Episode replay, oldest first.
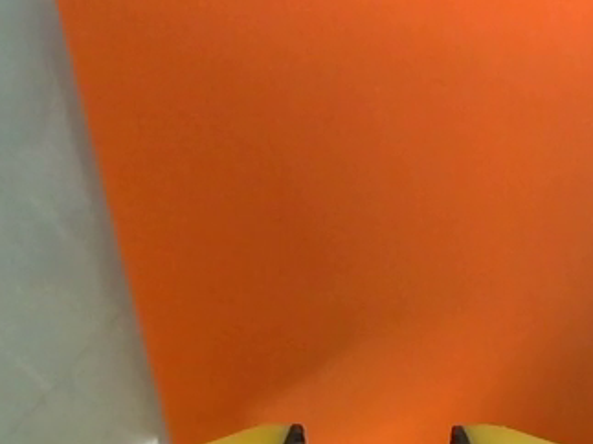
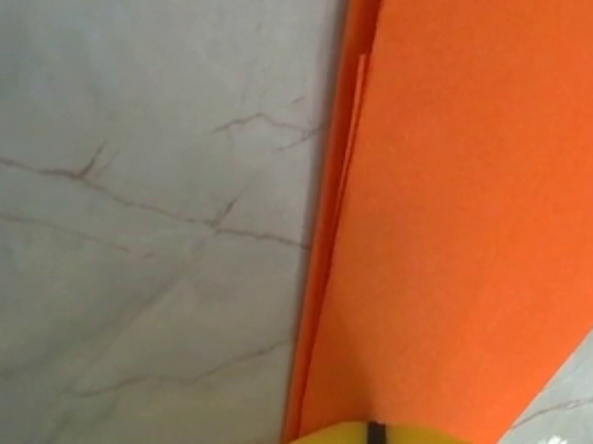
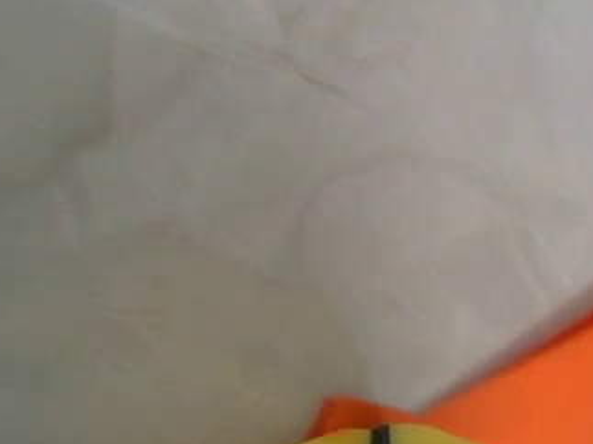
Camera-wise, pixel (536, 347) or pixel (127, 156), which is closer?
pixel (127, 156)
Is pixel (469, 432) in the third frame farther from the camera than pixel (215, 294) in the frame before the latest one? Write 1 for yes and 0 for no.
1
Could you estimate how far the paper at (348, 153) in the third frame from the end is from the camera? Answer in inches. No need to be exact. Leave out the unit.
4
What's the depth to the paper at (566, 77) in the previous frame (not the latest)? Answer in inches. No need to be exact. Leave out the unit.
4
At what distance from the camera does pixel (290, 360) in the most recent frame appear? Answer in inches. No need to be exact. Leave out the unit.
3
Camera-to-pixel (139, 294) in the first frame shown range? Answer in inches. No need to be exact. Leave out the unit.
4
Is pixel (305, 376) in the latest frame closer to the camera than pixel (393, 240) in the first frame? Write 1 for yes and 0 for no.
1
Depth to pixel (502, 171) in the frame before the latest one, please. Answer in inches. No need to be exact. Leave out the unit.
4
